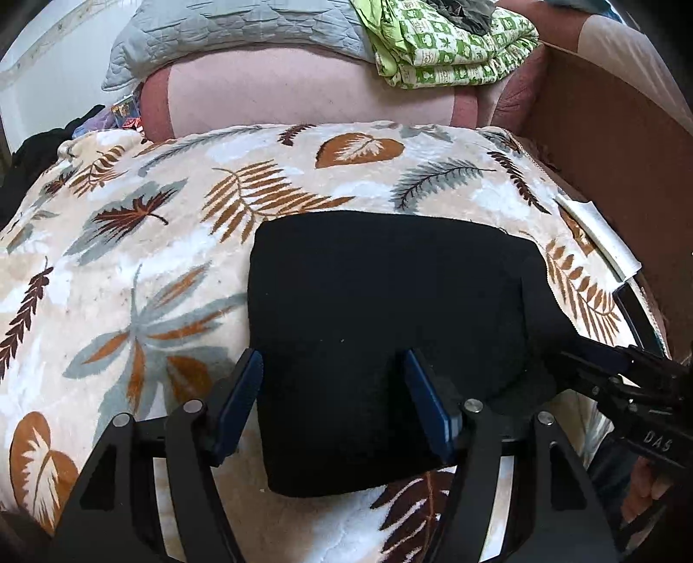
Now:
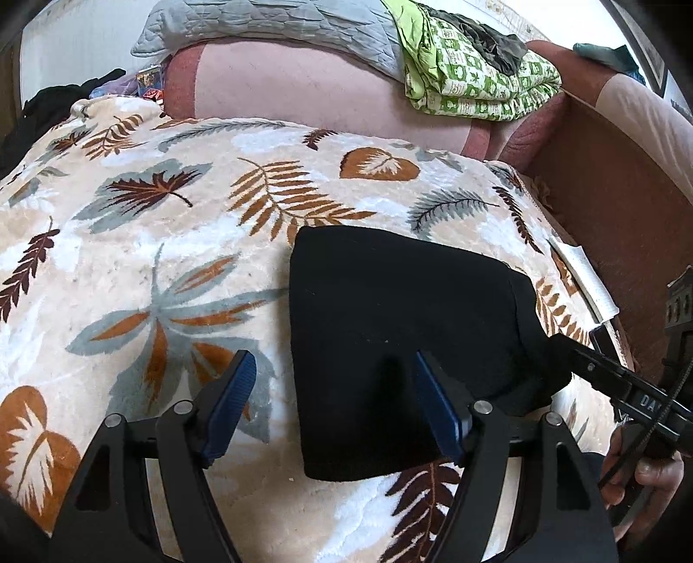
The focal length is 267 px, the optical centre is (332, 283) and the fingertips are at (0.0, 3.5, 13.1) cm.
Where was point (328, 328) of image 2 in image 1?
[286, 327]
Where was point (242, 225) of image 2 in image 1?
[214, 233]
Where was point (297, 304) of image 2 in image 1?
[255, 305]
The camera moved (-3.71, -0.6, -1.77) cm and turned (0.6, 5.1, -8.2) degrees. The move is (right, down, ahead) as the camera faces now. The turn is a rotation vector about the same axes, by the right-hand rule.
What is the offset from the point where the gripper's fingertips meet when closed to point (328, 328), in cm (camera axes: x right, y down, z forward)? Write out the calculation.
Same point in image 1: (286, 327)
Lens distortion: small
Without the rotation = (286, 327) rotated by (-0.6, -5.1, 8.2) degrees = (255, 322)
Disparity in x = 255 - 328 = -73 px
Pixels from centre = 255 - 332 = -77 px
Depth = (focal length * move right - pixels from centre * move ahead) / disparity = (267 * (-3.71) - (-77) * (-1.77)) / (-73) = (-990.57 - 136.29) / (-73) = -1126.86 / (-73) = 15.4 cm
Right of the camera = (x - centre x) * depth / focal length = (328 - 332) * 15.4 / 267 = -0.2 cm
Down from the camera = (y - centre y) * depth / focal length = (328 - 283) * 15.4 / 267 = 2.6 cm
From the fingertips = (right, down, depth) - fingertips = (-0.2, 2.6, 15.4) - (0.0, 3.5, 13.1) = (-0.2, -0.9, 2.3) cm
Between the fingers? no
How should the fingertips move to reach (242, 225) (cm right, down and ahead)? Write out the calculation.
Same point in image 1: (214, 233)
Lens distortion: too large to triangulate
Depth by eye: about 23.0 cm
Right of the camera: about -8.2 cm
Down from the camera: about -5.3 cm
From the fingertips = (right, down, depth) - fingertips = (-8.2, -5.3, 23.0) - (0.0, 3.5, 13.1) = (-8.2, -8.8, 9.9) cm
Between the fingers? no
